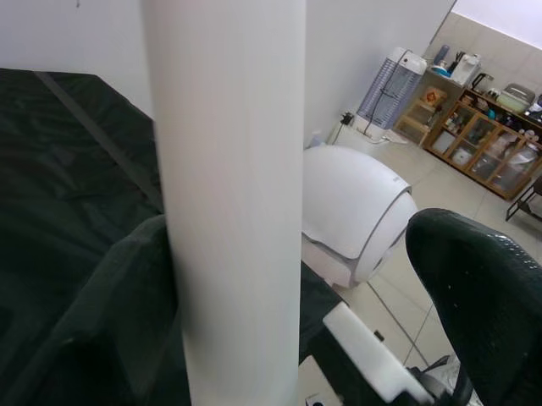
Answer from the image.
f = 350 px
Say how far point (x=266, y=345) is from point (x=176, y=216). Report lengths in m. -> 0.039
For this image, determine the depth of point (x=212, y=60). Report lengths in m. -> 0.062
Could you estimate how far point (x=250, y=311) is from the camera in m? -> 0.081
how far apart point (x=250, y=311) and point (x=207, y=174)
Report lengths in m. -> 0.034
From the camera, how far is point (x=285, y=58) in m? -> 0.066
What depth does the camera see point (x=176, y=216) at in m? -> 0.075
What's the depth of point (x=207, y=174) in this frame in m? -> 0.069
